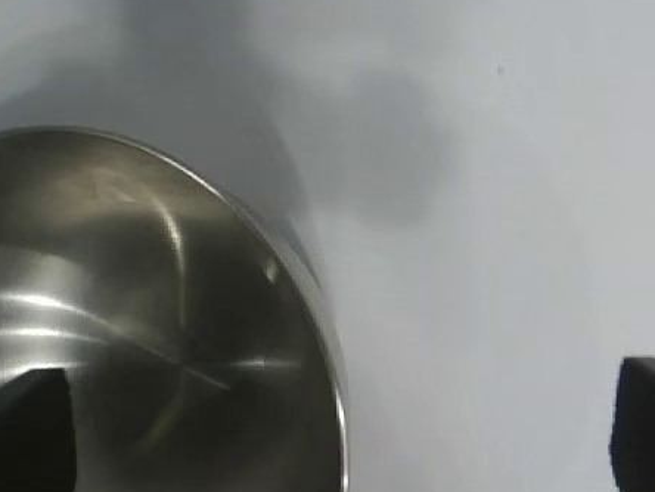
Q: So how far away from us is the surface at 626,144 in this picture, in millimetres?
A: approximately 265 millimetres
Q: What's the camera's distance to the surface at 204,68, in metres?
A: approximately 0.306 metres
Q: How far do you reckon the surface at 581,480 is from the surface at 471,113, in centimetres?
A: approximately 13.7 centimetres
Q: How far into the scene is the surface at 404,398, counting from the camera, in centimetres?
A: approximately 28.7 centimetres
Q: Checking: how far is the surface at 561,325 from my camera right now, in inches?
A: approximately 10.7 inches
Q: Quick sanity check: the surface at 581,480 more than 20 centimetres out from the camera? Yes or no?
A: yes
